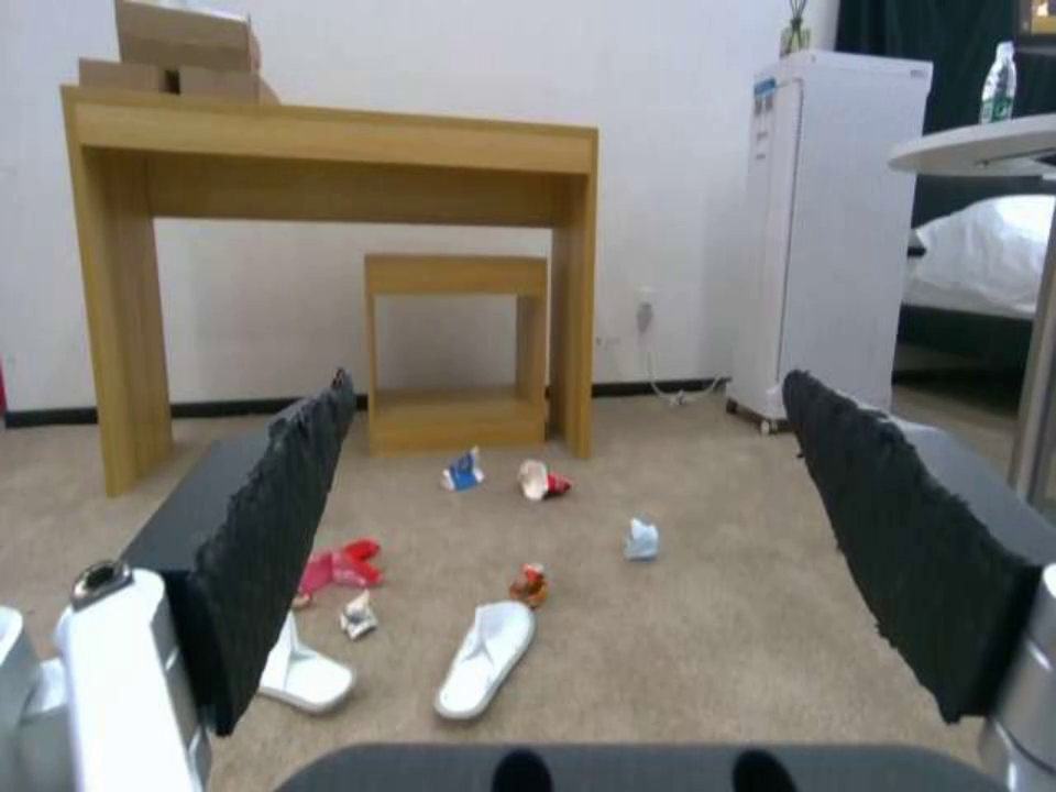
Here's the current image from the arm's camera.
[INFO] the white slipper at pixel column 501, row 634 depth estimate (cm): 89.6
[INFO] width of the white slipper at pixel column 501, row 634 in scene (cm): 8.9
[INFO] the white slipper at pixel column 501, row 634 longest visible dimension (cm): 21.9
